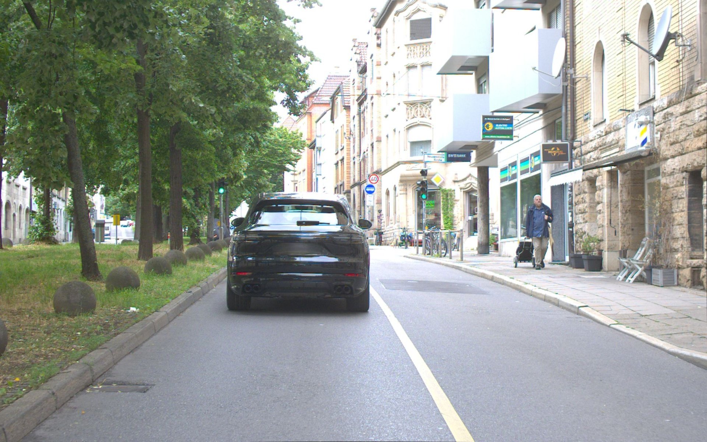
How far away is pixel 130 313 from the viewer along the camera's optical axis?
50.8 feet

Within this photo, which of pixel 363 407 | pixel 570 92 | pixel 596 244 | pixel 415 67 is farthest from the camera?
pixel 415 67

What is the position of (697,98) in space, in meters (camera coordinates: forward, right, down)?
(21.85, 5.99, -2.04)

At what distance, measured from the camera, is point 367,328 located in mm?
15464

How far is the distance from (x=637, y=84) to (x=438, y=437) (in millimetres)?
19118

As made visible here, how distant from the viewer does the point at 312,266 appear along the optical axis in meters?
16.2

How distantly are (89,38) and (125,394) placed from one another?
8007 mm

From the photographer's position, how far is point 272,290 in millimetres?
16419

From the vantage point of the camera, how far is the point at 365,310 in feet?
55.7

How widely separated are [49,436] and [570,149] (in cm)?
2332

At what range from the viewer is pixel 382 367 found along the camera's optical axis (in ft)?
38.7

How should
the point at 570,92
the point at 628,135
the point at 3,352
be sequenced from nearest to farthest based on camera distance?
the point at 3,352
the point at 628,135
the point at 570,92

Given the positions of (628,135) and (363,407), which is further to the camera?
(628,135)

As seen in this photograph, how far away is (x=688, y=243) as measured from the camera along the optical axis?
22555 millimetres

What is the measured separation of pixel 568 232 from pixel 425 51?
133ft

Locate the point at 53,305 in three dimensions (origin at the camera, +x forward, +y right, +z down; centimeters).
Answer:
(1584, -373, 111)

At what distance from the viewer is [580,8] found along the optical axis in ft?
103

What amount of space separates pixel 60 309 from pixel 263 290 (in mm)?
2640

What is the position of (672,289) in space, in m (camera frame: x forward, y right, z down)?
(21.92, 5.59, 1.26)

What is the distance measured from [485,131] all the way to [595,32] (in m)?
12.6

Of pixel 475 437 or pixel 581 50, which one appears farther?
pixel 581 50

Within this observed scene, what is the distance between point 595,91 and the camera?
99.7 ft

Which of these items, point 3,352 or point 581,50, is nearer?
point 3,352
